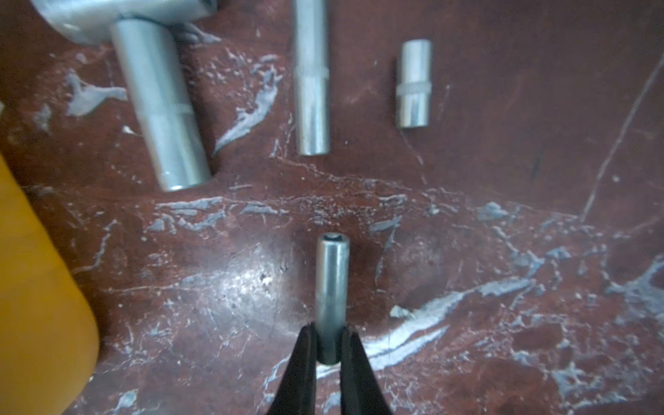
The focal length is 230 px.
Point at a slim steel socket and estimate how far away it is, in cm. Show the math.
Location: (332, 283)
Edges: (327, 364), (334, 233)
Apparent size = √((334 - 327)² + (364 - 233)²) = 131 px
Actual size ≈ 4.7 cm
Depth = focal length · actual size / apparent size = 230 · 4.7 / 131 = 8.3 cm
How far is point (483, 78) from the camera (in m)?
0.082
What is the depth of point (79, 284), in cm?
11.0
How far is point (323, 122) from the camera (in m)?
0.079
